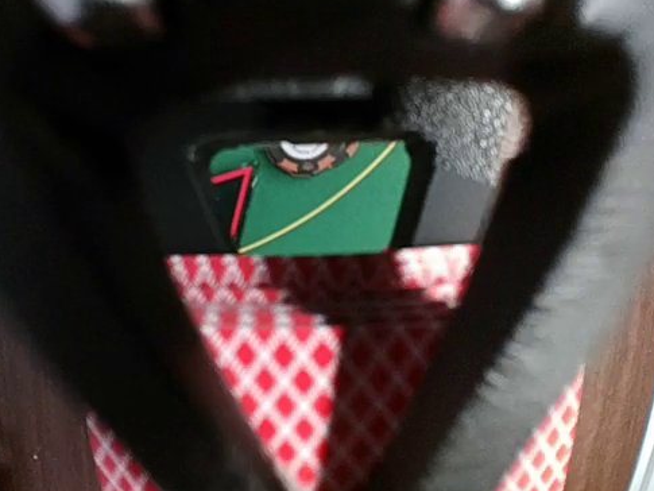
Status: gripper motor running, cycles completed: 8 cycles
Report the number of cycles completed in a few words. 8 cycles completed
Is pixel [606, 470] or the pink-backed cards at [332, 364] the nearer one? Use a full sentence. Comparing pixel [606, 470] and the pink-backed cards at [332, 364], the smaller distance from the camera belongs to the pink-backed cards at [332, 364].
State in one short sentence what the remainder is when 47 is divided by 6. The remainder is 5.
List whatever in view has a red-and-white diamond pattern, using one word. Cards
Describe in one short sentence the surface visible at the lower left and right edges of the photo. It is a brown wooden surface.
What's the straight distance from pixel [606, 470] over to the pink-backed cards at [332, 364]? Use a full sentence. The pink-backed cards at [332, 364] lie at a distance from pixel [606, 470] of about 12.2 in.
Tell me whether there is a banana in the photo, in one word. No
